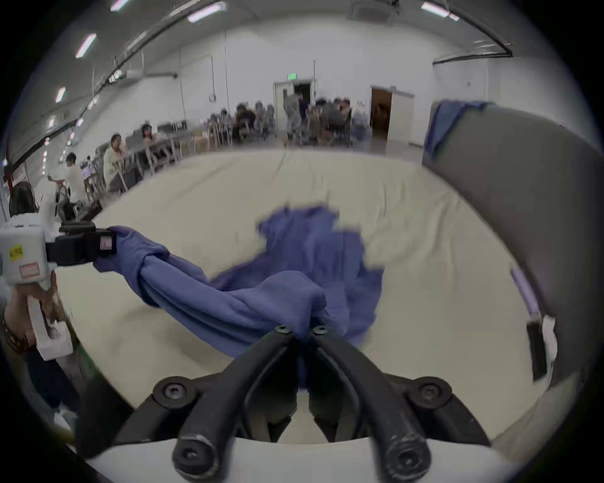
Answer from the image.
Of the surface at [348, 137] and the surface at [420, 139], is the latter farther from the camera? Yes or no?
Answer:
Yes.
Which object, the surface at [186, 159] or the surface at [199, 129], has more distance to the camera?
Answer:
The surface at [199, 129].
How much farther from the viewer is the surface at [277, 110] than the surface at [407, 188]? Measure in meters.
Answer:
4.92 m.
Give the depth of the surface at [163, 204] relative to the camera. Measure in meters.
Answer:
0.55 m.
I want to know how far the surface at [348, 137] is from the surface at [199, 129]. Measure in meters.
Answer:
4.14 m.
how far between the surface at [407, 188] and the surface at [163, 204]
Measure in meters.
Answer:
0.97 m.
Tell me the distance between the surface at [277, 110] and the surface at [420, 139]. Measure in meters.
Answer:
5.64 m.
